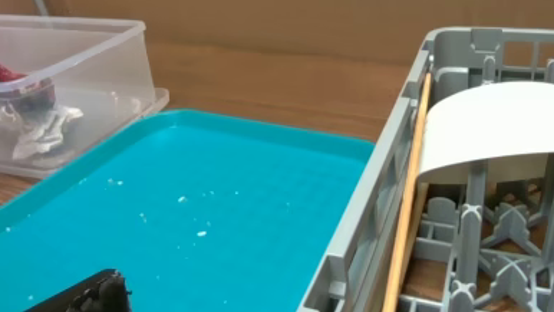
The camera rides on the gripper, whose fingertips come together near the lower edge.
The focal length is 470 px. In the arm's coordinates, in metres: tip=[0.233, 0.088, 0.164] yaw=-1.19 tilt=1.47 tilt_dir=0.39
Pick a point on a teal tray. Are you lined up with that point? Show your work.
Teal tray: at (198, 206)
Going straight down, the gripper lands: below the image
Gap right in the image ≈ -0.143 m
Gap up in the image ≈ 0.245 m
Image right, in the arm's axes = (cos(yaw), sin(yaw)) = (cos(-1.19), sin(-1.19)) = (0.372, -0.928)
Image up, in the arm's axes = (-sin(yaw), cos(yaw)) = (0.928, 0.372)
Move = gap right × image right + gap up × image up = -0.143 × (0.372, -0.928) + 0.245 × (0.928, 0.372) = (0.174, 0.224) m
Goal = tip + move = (0.233, 0.088) + (0.174, 0.224) = (0.407, 0.312) m
Length of the move = √(0.174² + 0.224²) = 0.284 m
Lined up (within 0.02 m)? 0.284 ≥ 0.02, so no
